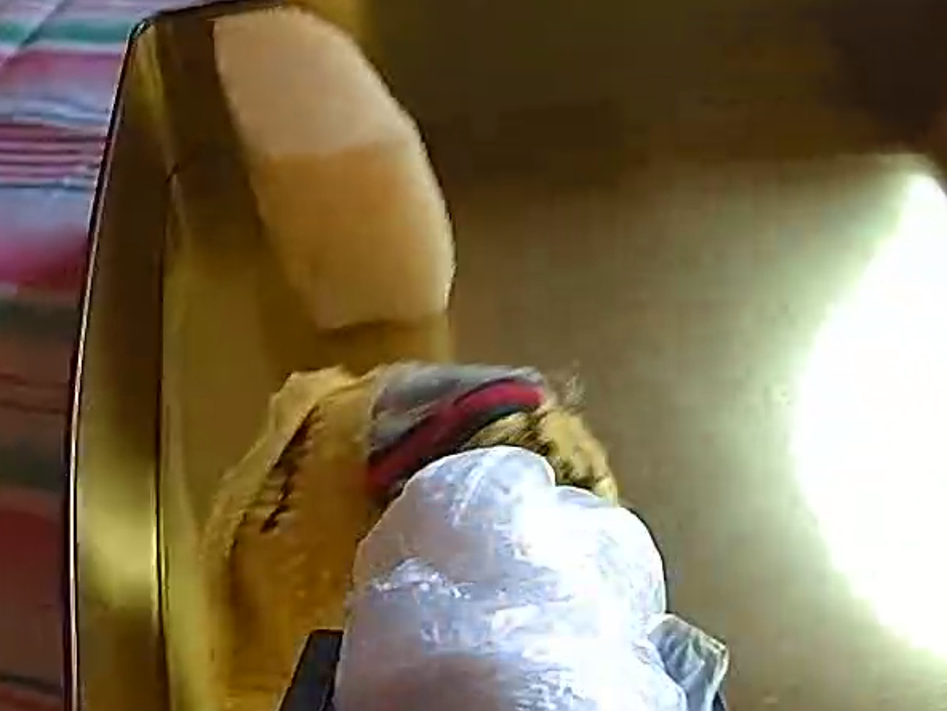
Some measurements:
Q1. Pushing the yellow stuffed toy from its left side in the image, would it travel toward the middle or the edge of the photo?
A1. the middle

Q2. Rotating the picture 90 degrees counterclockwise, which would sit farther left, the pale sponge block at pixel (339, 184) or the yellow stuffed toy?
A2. the pale sponge block

